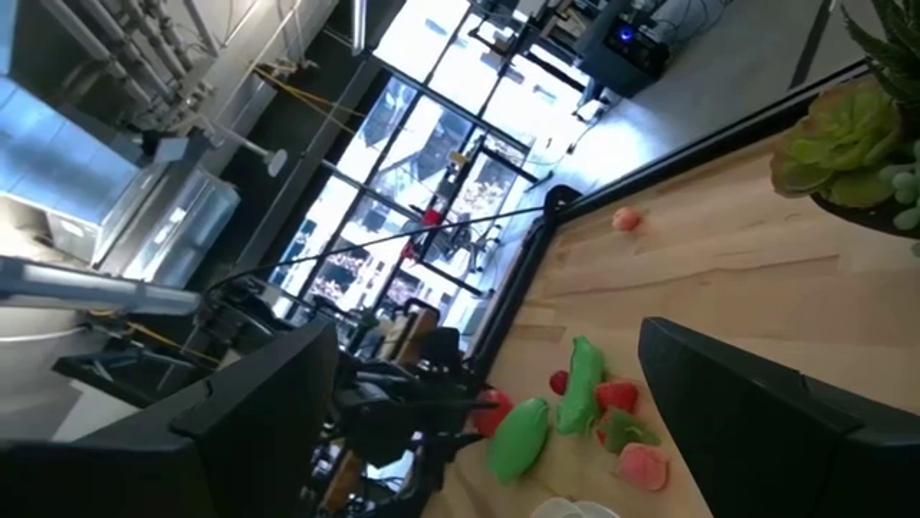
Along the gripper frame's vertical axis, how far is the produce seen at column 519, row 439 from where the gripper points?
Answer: down by 284 mm
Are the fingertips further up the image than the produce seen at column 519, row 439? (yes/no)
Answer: yes
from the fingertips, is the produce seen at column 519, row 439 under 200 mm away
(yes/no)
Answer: no
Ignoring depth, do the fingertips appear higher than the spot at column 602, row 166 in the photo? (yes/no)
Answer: no
